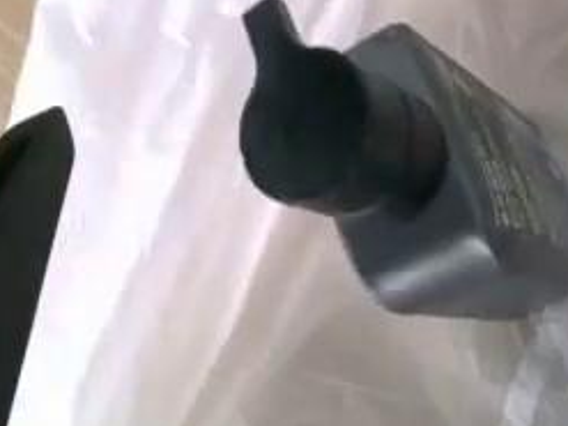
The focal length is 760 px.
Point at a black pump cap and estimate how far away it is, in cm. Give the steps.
Pixel: (343, 150)
Opposite edges: (273, 197), (362, 71)
Apparent size = sqrt((362 - 273)^2 + (197 - 71)^2) = 154 px
True size: about 3.0 cm
Depth = focal length * true size / apparent size = 760 * 3.0 / 154 = 14.8 cm
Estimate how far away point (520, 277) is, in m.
0.181
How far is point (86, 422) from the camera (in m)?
0.230
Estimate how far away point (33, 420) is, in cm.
21.7
